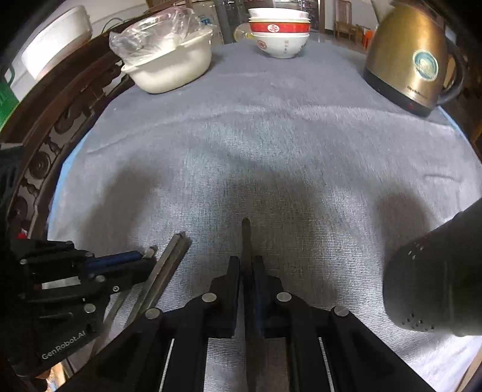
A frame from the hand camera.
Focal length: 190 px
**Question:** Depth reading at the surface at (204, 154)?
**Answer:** 17.4 centimetres

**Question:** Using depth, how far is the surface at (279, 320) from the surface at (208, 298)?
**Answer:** 3.4 centimetres

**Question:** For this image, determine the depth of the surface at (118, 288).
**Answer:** 9.9 centimetres

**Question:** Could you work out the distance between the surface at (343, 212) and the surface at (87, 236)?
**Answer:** 26.4 centimetres

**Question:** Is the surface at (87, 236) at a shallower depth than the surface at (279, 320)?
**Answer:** no

